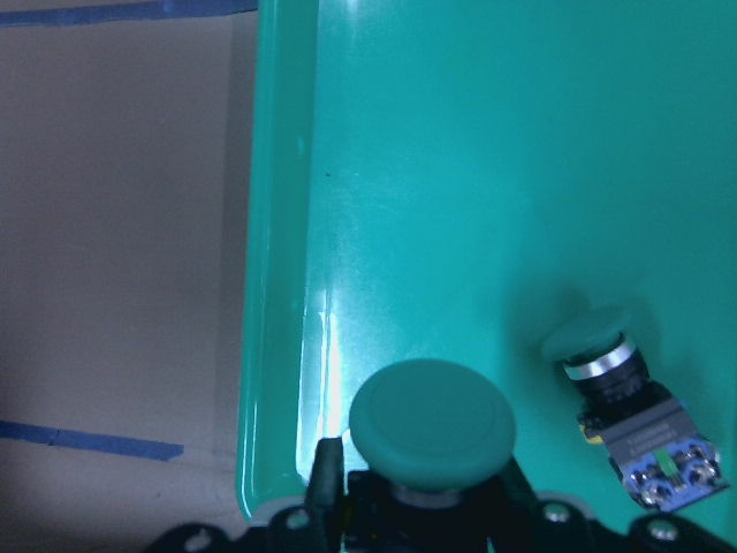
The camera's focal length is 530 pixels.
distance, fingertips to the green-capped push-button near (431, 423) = 3.6 cm
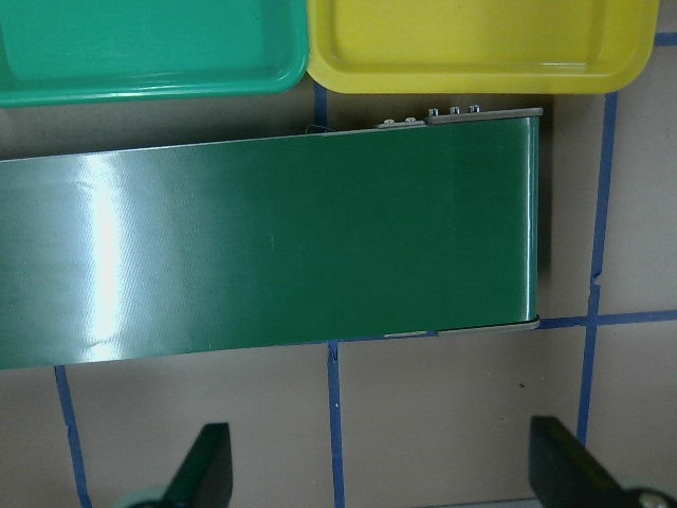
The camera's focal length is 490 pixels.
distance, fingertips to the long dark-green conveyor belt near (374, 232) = 20.5 cm
